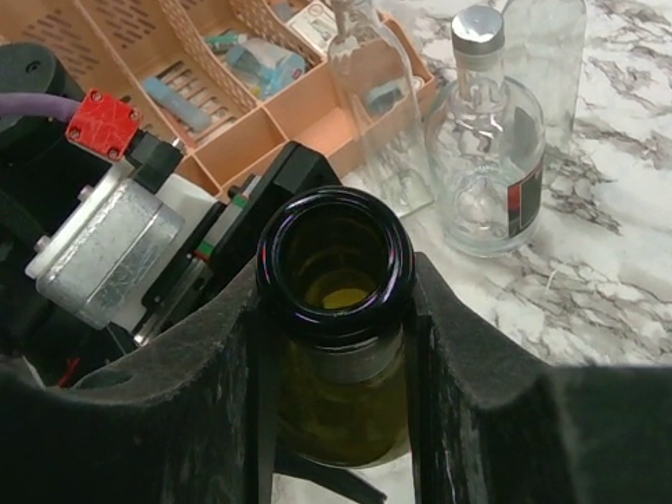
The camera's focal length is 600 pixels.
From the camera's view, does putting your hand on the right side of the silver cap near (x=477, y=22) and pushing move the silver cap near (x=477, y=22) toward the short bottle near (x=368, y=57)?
yes
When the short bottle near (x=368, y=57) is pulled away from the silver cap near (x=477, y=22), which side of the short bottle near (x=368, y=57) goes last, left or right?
right
